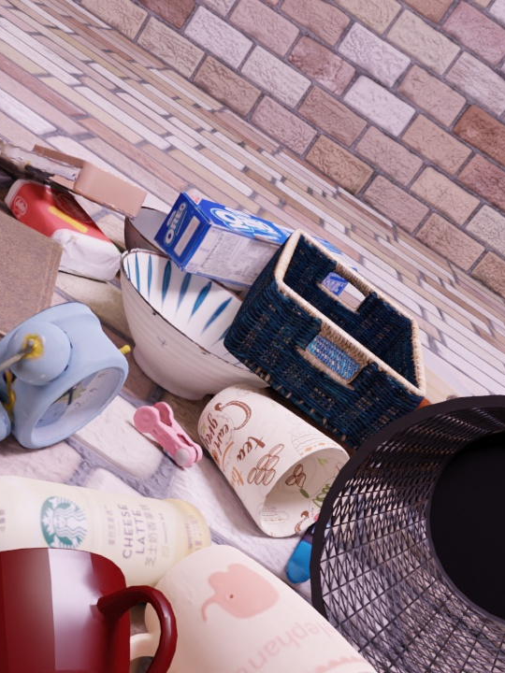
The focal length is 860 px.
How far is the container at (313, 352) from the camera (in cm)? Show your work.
Edges: (259, 272), (416, 408)
Real size across the line of sight ≈ 17.2 cm
Size in pixels = √((416 − 259)² + (408 − 272)²) = 208 px
Distance from the camera = focal length × real size / size in pixels = 860 × 17.2 / 208 = 71.1 cm
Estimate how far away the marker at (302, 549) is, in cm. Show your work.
Edges: (312, 524), (305, 582)
Real size across the line of sight ≈ 4.3 cm
Size in pixels = √((312 − 305)² + (582 − 524)²) = 58 px
Distance from the camera = focal length × real size / size in pixels = 860 × 4.3 / 58 = 63.8 cm
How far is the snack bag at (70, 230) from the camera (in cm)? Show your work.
Edges: (19, 178), (108, 281)
Real size across the line of sight ≈ 13.1 cm
Size in pixels = √((108 − 19)² + (281 − 178)²) = 136 px
Distance from the camera = focal length × real size / size in pixels = 860 × 13.1 / 136 = 82.8 cm
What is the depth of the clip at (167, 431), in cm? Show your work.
Edges: (140, 407), (200, 459)
Real size across the line of sight ≈ 5.8 cm
Size in pixels = √((200 − 140)² + (459 − 407)²) = 79 px
Distance from the camera = focal length × real size / size in pixels = 860 × 5.8 / 79 = 63.1 cm
